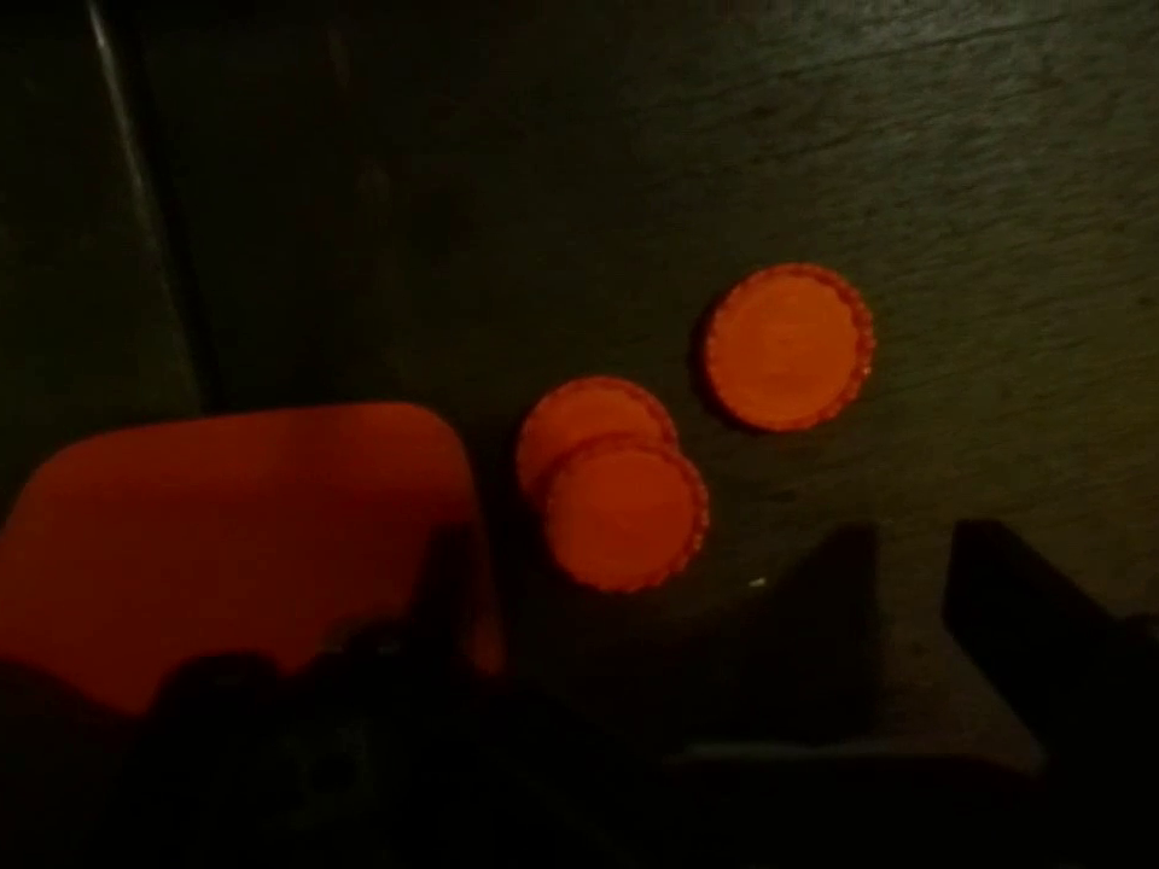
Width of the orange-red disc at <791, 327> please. It's about 3.2cm across.
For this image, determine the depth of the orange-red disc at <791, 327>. Its depth is about 16.4cm.
